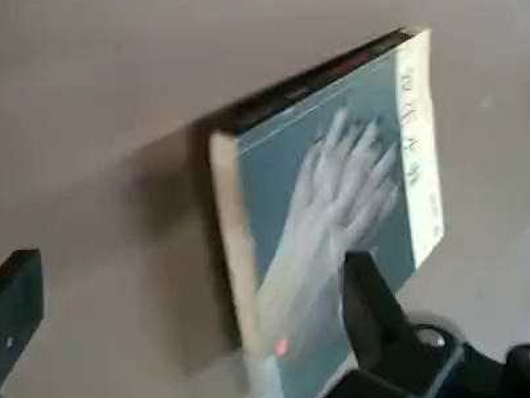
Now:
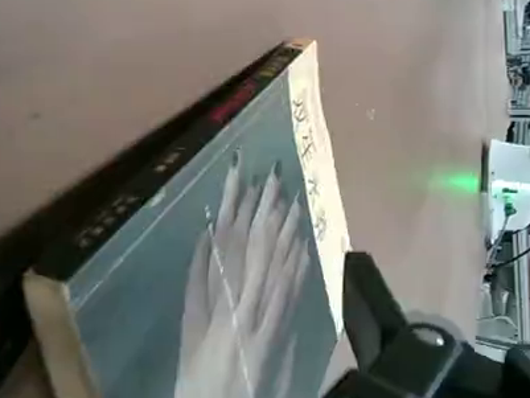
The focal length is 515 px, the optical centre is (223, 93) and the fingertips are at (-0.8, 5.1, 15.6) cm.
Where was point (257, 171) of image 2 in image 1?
[361, 117]
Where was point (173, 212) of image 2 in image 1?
[298, 123]
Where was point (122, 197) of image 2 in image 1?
[267, 106]
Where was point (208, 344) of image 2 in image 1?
[307, 217]
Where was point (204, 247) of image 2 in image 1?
[314, 154]
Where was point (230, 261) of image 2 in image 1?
[331, 170]
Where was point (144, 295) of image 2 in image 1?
[273, 166]
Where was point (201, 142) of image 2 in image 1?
[321, 85]
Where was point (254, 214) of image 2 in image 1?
[354, 146]
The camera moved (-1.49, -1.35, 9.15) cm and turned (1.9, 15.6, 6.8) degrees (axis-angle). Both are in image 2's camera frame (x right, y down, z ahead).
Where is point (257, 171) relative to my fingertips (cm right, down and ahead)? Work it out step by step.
In image 1: (361, 117)
Lens distortion: small
With the camera's turn undone = (361, 117) rotated by (-1.9, -15.6, -6.8) degrees = (221, 125)
Shift in y = 125 - 171 = -46 px
Pixels from centre = 125 - 93 = 32 px
Depth = (focal length × move down - pixels from centre × move ahead) / shift = (515 × (-1.35) - 32 × 9.15) / (-46) = (-695.25 - 292.8) / (-46) = -988.05 / (-46) = 21.5 cm
Right of the camera = (x - centre x) × depth / focal length = (257 - 223) × 21.5 / 515 = 1.4 cm
Down from the camera = (y - centre y) × depth / focal length = (171 - 93) × 21.5 / 515 = 3.3 cm
From the fingertips = (right, down, depth) - fingertips = (1.4, 3.3, 21.5) - (-0.8, 5.1, 15.6) = (2.2, -1.8, 5.9) cm
If I closed now, would that point be between the fingertips? no
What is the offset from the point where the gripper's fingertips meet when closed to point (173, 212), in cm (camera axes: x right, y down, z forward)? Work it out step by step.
In image 1: (298, 123)
Lens distortion: small
With the camera's turn undone = (298, 123) rotated by (-1.9, -15.6, -6.8) degrees = (161, 139)
Shift in y = 139 - 212 = -73 px
Pixels from centre = 139 - 93 = 46 px
Depth = (focal length × move down - pixels from centre × move ahead) / shift = (515 × (-1.35) - 46 × 9.15) / (-73) = (-695.25 - 420.9) / (-73) = -1116.15 / (-73) = 15.3 cm
Right of the camera = (x - centre x) × depth / focal length = (173 - 223) × 15.3 / 515 = -1.5 cm
Down from the camera = (y - centre y) × depth / focal length = (212 - 93) × 15.3 / 515 = 3.5 cm
From the fingertips = (right, down, depth) - fingertips = (-1.5, 3.5, 15.3) - (-0.8, 5.1, 15.6) = (-0.7, -1.6, -0.3) cm
If I closed now, would that point be between the fingertips? maybe
